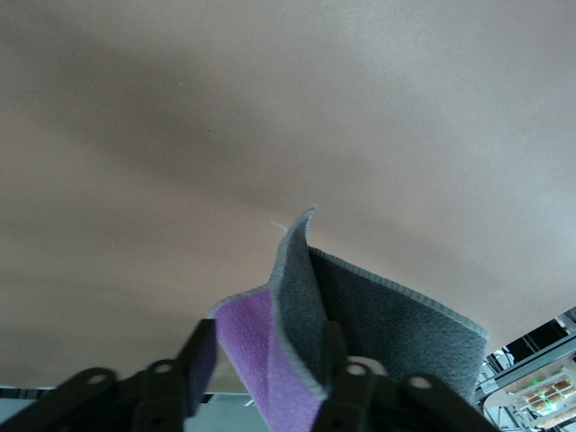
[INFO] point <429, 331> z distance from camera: 0.162 m
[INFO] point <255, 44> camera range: 0.351 m
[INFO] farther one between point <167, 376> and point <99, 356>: Point <99, 356>
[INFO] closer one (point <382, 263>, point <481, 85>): Point <481, 85>
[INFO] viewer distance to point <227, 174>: 0.448 m
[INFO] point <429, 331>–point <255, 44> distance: 0.314 m
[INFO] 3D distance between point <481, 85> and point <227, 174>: 0.354 m
